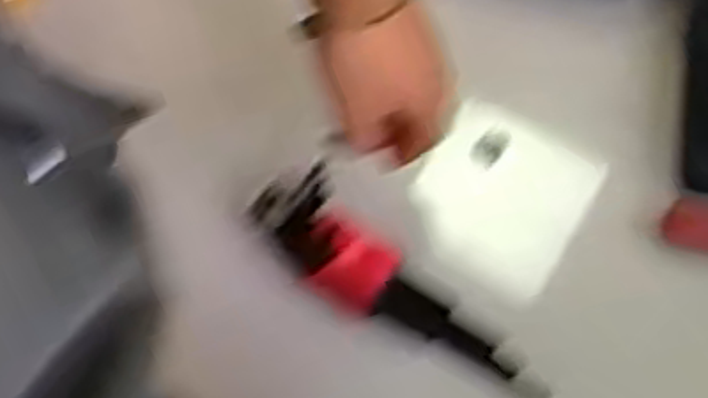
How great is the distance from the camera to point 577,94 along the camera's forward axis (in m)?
0.688

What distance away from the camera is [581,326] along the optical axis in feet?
2.343

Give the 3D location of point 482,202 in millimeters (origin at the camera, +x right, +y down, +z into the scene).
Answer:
(83, 2, 746)

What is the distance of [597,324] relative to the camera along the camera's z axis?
0.709 meters

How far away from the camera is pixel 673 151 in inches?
26.07

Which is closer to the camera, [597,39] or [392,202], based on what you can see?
[597,39]

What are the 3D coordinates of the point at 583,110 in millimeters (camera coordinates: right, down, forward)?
(137, -53, 687)

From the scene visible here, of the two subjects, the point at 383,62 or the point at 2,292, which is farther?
the point at 383,62

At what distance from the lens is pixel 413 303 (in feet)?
2.115

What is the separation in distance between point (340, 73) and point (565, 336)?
282mm

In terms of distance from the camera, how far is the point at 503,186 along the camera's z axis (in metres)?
0.734

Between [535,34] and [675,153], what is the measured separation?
110 mm

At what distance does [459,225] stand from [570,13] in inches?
6.30

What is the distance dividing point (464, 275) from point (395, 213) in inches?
2.51

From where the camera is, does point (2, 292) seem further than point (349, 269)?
No

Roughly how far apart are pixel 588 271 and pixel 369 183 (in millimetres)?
166

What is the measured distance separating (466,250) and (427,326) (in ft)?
0.407

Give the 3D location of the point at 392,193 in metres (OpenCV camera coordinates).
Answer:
(0.026, -0.004, 0.784)

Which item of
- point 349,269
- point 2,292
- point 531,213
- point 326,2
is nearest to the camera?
point 2,292

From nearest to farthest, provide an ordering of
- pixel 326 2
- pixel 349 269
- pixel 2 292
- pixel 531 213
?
pixel 2 292 < pixel 326 2 < pixel 349 269 < pixel 531 213

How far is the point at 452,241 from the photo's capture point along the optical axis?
2.510 feet

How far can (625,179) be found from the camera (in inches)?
26.84

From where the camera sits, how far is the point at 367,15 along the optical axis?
19.09 inches
